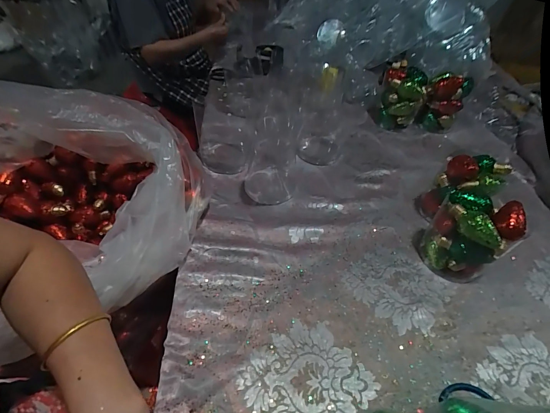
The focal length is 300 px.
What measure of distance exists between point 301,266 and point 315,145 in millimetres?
404

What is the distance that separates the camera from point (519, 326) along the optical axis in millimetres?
537

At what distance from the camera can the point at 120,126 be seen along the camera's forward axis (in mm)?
585

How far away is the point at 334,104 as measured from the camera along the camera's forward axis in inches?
36.00

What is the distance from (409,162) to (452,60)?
1.776ft

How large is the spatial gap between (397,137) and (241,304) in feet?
2.178

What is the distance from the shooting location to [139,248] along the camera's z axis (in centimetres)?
49.6

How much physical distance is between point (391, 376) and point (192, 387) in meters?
0.312

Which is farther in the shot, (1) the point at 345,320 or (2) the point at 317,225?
(2) the point at 317,225

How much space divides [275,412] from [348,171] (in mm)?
557

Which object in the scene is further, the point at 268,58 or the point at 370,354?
the point at 268,58

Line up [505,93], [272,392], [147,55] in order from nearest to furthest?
[272,392] < [505,93] < [147,55]

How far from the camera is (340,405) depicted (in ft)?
1.470

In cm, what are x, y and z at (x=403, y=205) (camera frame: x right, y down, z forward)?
(30.6, -0.2, 71.0)

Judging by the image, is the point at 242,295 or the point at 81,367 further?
the point at 242,295

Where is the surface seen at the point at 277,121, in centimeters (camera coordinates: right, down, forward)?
(0.6, -26.1, 91.5)

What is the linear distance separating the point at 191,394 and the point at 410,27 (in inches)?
46.80

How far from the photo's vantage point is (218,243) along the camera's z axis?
0.615 m

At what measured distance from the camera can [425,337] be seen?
516 millimetres

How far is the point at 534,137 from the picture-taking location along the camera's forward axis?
81.8 centimetres

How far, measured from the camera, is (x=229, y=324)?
0.513 m

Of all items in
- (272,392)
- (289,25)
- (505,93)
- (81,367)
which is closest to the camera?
(81,367)

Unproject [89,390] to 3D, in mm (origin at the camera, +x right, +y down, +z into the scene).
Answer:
(-155, 154, 249)
